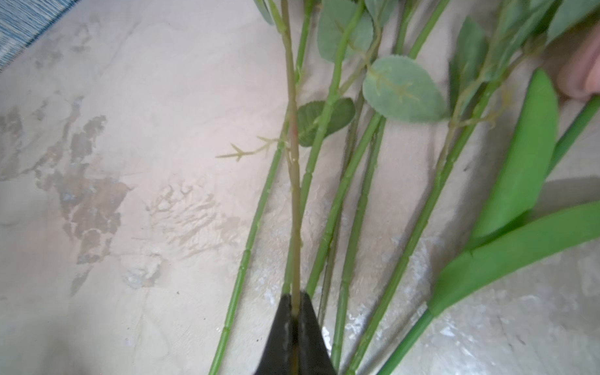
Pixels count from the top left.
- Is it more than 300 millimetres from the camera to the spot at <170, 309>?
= No
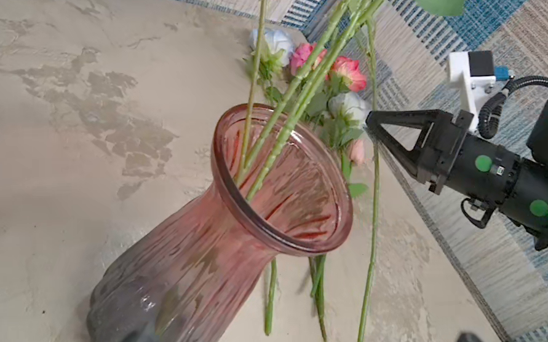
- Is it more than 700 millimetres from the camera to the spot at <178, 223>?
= No
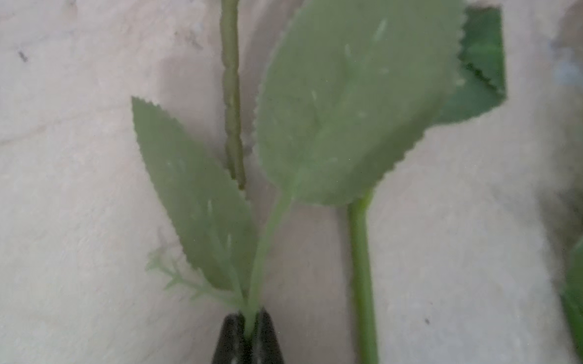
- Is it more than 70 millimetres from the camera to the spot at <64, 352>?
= Yes
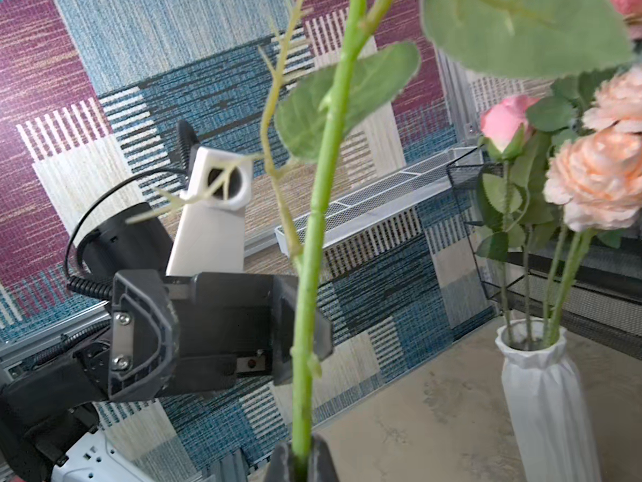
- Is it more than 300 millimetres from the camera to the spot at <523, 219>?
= Yes
